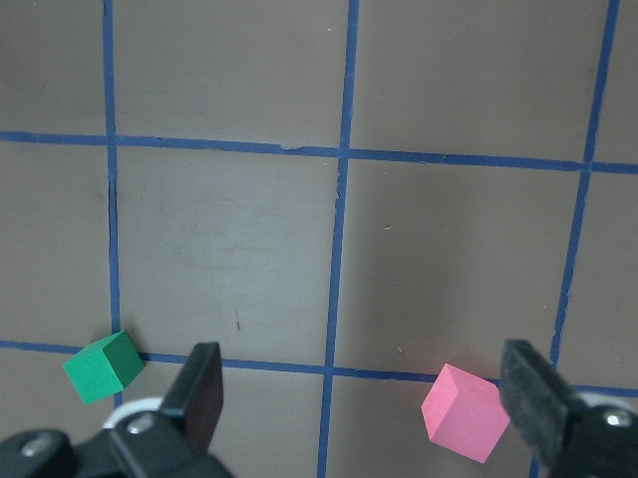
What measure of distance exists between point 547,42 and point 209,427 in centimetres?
45.5

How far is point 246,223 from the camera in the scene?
484mm

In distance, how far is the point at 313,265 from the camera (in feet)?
1.605

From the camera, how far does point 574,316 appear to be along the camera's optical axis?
48.6cm

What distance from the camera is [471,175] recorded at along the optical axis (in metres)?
0.463

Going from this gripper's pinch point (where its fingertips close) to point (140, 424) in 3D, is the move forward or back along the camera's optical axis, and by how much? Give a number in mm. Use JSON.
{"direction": "back", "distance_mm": 61}

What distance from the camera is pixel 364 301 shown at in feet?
1.622

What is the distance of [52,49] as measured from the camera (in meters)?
0.459

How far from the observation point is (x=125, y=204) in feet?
1.597

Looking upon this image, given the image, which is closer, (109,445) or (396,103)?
(109,445)

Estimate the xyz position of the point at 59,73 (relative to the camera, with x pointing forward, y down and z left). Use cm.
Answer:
(46.4, -16.4, 26.7)

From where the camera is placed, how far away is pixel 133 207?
19.18 inches

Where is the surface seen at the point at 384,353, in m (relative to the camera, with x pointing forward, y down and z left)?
(0.505, 0.125, -0.062)

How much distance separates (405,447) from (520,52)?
43.1 centimetres

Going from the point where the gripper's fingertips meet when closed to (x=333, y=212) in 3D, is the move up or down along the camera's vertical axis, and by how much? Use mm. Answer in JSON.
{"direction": "up", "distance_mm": 64}

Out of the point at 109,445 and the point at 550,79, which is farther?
the point at 550,79

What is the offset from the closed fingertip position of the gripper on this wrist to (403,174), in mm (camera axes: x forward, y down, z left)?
(307, -101, -65)

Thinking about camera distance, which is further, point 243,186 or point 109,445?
point 243,186

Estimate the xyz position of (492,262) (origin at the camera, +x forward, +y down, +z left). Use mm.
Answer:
(479, 26, -170)

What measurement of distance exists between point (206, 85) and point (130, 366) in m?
0.305

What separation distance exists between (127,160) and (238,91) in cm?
13.6

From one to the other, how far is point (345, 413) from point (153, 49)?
0.431 meters

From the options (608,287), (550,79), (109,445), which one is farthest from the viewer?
(608,287)

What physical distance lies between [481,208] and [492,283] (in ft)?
0.261

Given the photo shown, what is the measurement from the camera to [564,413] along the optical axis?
106 mm

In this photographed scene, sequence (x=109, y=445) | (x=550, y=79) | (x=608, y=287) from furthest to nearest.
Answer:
1. (x=608, y=287)
2. (x=550, y=79)
3. (x=109, y=445)

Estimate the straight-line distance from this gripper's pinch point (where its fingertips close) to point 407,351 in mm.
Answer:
362
